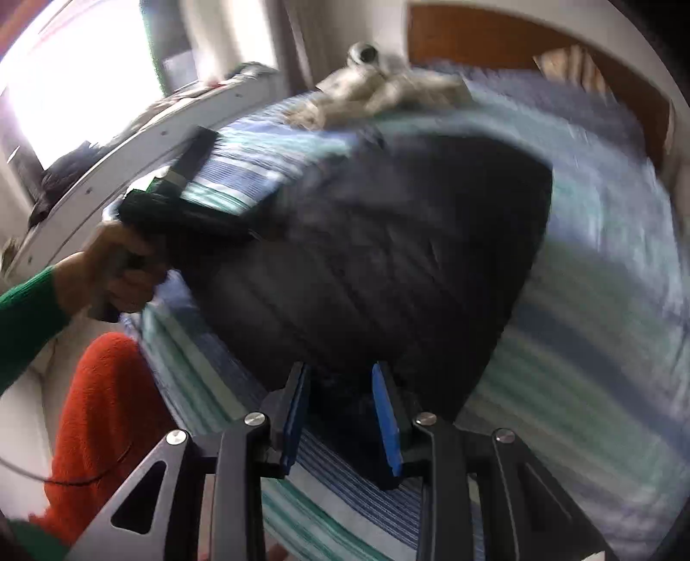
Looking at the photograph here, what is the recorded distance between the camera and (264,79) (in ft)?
4.580

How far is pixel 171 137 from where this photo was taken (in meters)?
1.193

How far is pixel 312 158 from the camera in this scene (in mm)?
407

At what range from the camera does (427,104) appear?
1.923 feet

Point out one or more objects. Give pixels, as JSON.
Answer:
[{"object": "jacket", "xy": [388, 259]}, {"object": "wooden headboard", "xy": [517, 39]}]

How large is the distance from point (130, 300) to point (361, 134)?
48.1 centimetres

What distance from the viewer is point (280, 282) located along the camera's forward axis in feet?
0.621

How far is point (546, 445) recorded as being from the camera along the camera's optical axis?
13.9 cm

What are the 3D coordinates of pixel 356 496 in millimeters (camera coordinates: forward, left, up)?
(141, -11, -134)

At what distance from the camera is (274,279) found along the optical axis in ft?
0.628

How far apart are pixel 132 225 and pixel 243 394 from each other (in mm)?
167

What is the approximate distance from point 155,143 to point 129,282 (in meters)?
1.639

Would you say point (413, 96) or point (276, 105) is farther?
point (276, 105)

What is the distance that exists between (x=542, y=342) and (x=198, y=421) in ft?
1.010

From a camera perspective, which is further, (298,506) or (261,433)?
(298,506)

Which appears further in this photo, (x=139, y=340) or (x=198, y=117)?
(x=198, y=117)

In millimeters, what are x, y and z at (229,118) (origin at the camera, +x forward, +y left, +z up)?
(1411, 764, 1237)

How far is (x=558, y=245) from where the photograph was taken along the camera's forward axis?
25.0cm
